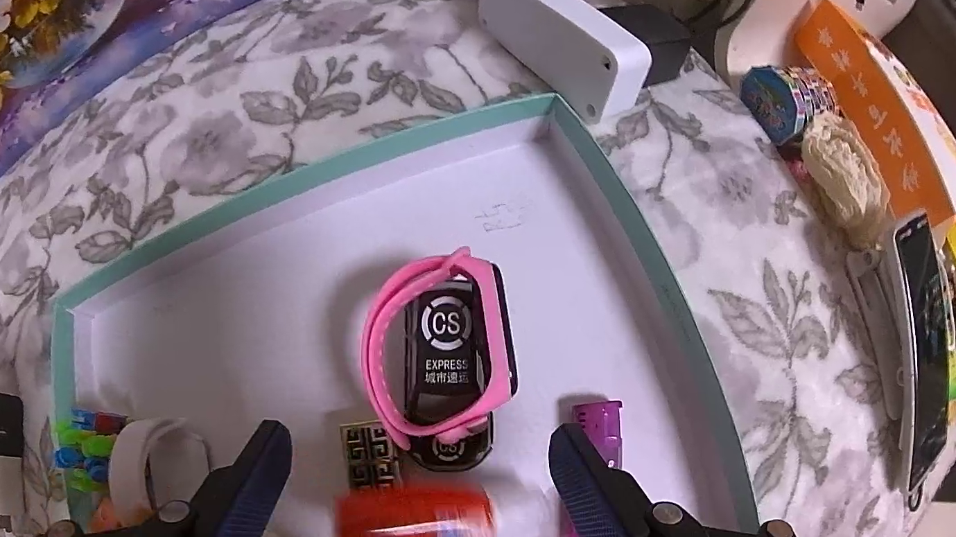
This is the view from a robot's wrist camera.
Left/right direction to push the teal-rimmed white box at (300, 178) to the pink watch at (444, 344): right.
the on-screen vertical direction for getting the pink watch at (444, 344) to the teal-rimmed white box at (300, 178) is up
